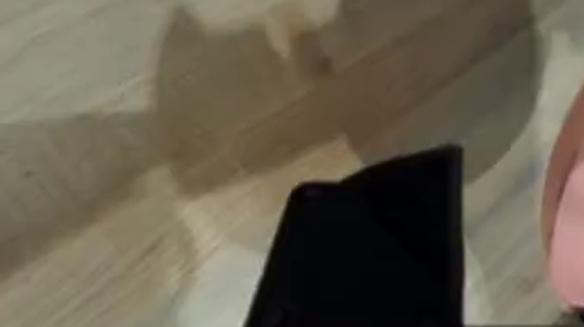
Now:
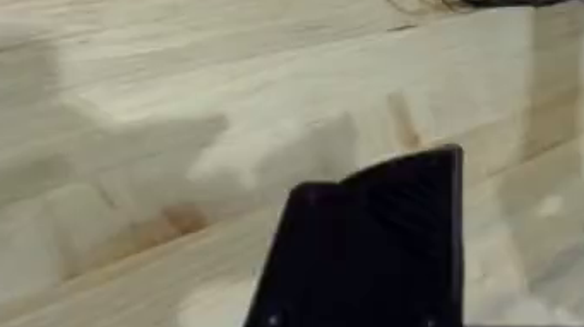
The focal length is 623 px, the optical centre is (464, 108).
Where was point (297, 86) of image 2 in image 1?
[102, 30]
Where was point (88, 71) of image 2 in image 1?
out of view
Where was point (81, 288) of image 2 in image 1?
out of view
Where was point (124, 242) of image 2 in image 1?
out of view
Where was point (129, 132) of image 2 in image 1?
out of view
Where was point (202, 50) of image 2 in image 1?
out of view
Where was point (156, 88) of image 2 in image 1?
out of view
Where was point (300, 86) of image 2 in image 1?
[108, 29]
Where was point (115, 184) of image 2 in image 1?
out of view
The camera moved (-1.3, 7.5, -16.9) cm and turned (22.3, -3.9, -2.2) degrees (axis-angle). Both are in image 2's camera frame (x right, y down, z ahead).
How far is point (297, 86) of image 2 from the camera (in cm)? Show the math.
Same point in image 1: (102, 30)
Lens distortion: small
Without the rotation = (102, 30) rotated by (-22.3, 3.9, 2.2) degrees = (148, 262)
Parallax in y = 262 − 86 = 176 px
Pixels from centre = 262 − 108 = 154 px
Depth = (focal length × move down − pixels from centre × move ahead) / parallax = (623 × 7.5 − 154 × (-16.9)) / 176 = (4672.5 − (-2602.6)) / 176 = 7275.1 / 176 = 41.3 cm
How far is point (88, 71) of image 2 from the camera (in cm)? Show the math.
Same point in image 1: out of view, so can't triangulate
Depth by eye ≈ 33.3 cm
